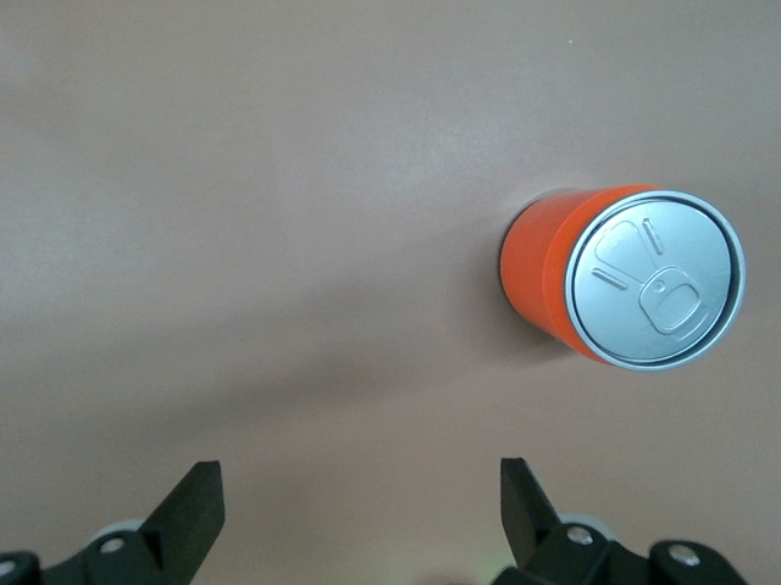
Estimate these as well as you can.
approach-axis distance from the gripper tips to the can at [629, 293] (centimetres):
27
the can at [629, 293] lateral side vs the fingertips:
right
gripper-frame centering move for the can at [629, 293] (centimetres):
right by 23, up by 3
